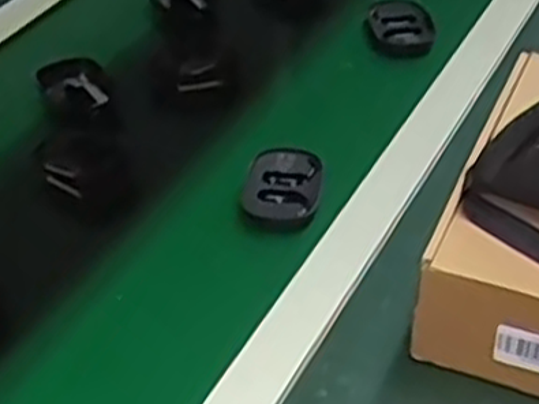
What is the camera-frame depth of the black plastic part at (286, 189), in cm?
72.9
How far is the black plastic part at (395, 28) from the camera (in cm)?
91.6
